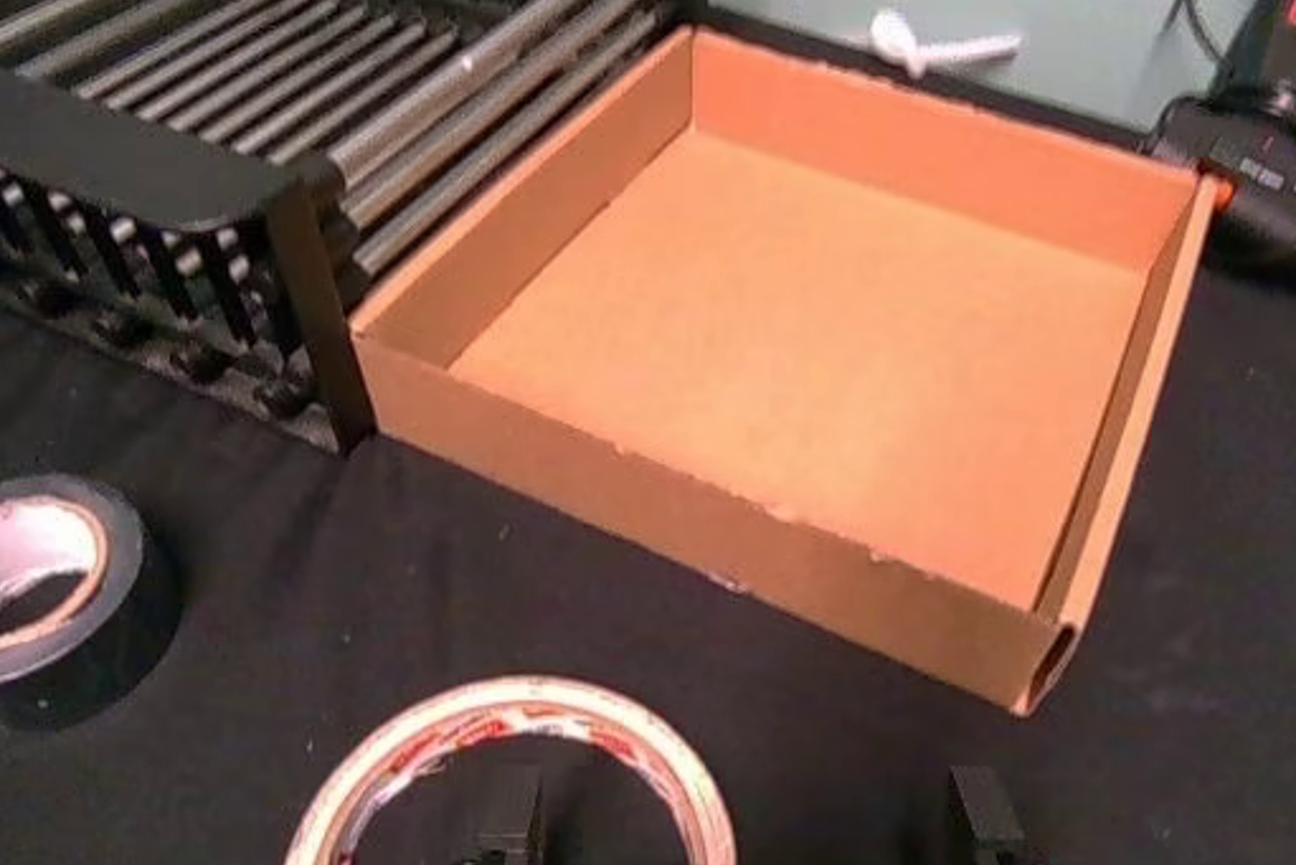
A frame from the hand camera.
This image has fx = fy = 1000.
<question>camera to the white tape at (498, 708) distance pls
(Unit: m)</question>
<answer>0.231 meters</answer>
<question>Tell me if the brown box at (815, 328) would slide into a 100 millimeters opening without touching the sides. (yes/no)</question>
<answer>no</answer>
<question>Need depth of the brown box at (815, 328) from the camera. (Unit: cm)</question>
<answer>33.1 centimeters</answer>
